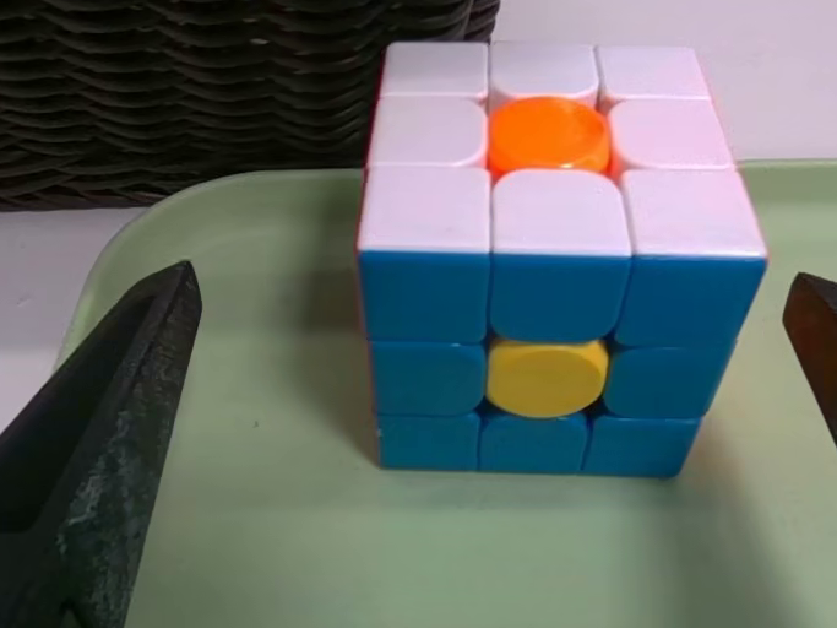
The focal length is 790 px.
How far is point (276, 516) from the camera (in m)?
0.141
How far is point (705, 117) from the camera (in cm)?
12.6
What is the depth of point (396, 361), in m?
0.122
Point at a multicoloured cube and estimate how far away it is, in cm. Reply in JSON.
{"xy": [564, 256], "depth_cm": 10.6}
